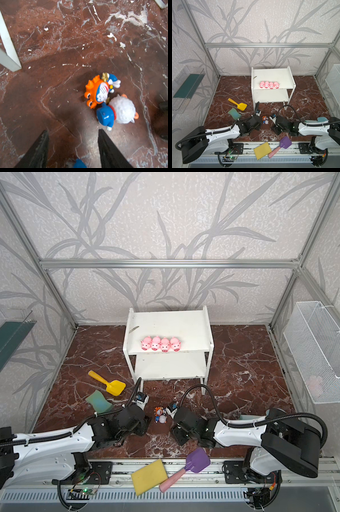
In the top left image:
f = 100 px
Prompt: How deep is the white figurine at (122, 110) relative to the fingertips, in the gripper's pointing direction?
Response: 2.4 centimeters

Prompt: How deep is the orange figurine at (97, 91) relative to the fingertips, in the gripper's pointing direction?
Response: 3.5 centimeters

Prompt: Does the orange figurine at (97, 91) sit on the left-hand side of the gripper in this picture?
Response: no

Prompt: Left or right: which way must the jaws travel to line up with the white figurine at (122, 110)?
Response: right

